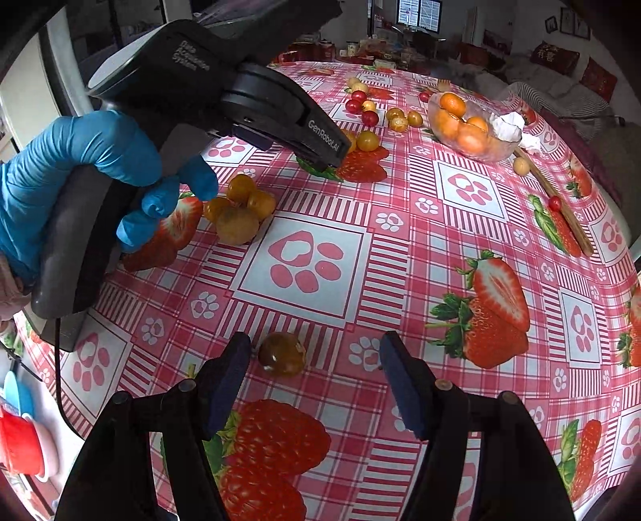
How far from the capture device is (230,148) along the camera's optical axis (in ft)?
0.756

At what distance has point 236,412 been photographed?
106 mm

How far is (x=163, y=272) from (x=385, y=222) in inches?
6.37

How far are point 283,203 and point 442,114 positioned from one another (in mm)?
195

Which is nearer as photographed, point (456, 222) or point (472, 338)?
point (472, 338)

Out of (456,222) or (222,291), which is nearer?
(222,291)

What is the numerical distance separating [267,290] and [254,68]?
0.377 ft

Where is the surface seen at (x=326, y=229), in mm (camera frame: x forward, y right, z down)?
(165, 9, -30)

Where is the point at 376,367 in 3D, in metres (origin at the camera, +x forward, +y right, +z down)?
(0.117, 0.032, 0.048)

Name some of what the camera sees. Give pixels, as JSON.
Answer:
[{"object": "glove", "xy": [73, 144]}]

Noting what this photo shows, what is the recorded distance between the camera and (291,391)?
0.369ft

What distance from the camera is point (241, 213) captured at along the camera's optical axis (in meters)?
0.149

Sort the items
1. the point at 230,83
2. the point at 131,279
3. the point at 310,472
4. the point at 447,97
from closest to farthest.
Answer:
the point at 230,83 < the point at 310,472 < the point at 131,279 < the point at 447,97

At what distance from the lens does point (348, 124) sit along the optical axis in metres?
0.251

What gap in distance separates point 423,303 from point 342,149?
102 millimetres

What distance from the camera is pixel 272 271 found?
149mm

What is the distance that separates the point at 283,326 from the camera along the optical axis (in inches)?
5.15

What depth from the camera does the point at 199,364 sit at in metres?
0.119
